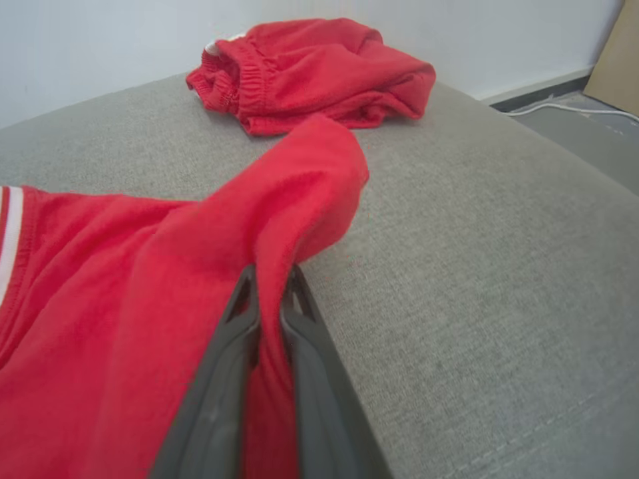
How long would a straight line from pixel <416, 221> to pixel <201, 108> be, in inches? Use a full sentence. Measured point to point, pixel <416, 221> and pixel <201, 108> are 8.0 in apart.
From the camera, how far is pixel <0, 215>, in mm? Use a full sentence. The depth of pixel <0, 215> is 147 mm.
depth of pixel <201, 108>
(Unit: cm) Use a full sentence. Along the camera's viewing axis, pixel <201, 108> is 27.6 cm out.
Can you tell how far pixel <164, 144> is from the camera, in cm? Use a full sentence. Relative to the camera, pixel <164, 144> sits at a depth of 23.9 cm.
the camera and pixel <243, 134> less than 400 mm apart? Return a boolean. true
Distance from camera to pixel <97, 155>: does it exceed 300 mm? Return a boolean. false
